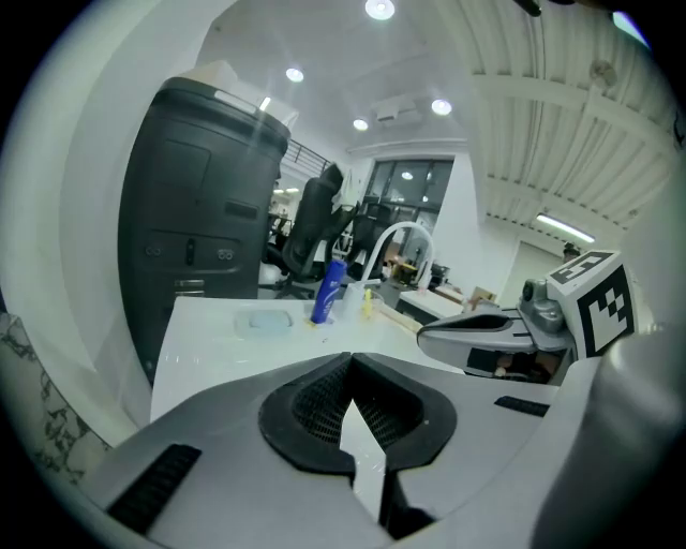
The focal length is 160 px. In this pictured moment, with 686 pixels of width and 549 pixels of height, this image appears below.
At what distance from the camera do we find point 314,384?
0.067 meters

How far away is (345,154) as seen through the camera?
20.696 ft

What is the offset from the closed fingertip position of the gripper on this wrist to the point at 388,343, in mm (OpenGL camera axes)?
(110, -167, -358)

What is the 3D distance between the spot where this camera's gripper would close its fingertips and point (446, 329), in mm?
76

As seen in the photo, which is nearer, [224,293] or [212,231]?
[212,231]

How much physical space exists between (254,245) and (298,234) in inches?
20.33

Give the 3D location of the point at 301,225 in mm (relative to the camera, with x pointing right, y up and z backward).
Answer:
(-322, 310, -1035)

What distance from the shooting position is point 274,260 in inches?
43.99

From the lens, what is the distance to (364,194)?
23.146ft

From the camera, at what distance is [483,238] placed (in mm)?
3783

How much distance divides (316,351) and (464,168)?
6175 mm

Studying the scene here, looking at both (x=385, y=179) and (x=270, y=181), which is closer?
(x=270, y=181)

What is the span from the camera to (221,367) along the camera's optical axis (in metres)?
0.197

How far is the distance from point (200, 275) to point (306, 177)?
21.780ft

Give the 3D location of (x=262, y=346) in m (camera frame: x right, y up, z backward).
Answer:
(-0.173, -0.147, -0.280)

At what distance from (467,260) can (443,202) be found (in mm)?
1985

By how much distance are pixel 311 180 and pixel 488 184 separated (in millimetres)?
3509

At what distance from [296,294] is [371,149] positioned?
23.477 feet

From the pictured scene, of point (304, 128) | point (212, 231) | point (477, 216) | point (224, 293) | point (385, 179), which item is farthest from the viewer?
point (385, 179)

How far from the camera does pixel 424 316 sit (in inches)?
42.06

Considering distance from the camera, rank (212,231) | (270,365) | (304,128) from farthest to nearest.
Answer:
(304,128) > (212,231) > (270,365)

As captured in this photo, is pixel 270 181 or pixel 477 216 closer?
pixel 270 181

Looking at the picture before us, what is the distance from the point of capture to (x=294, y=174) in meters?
5.377

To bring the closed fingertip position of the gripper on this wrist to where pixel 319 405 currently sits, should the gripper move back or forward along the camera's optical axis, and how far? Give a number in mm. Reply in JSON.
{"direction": "back", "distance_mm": 41}

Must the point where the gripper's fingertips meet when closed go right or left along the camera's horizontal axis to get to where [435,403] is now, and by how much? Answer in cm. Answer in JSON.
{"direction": "right", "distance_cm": 2.5}

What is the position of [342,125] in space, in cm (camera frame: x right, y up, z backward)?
(-29.5, 554.4, -492.4)

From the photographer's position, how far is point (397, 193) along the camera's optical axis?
19.712 ft
